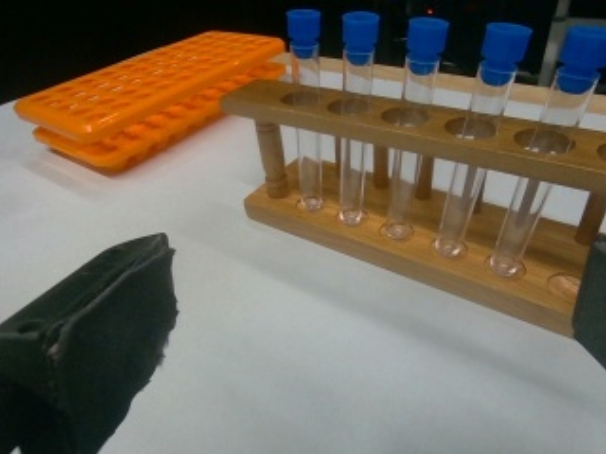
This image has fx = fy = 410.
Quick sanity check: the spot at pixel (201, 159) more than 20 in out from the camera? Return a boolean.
False
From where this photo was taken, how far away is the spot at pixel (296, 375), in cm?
About 18.8 cm from the camera.
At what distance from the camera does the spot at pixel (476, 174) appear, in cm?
Depth: 18.0 cm.
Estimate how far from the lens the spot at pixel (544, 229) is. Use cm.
Estimated at 21.9 cm.
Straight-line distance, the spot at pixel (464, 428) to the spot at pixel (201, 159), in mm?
The distance is about 287 mm.
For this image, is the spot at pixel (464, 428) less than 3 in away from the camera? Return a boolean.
False
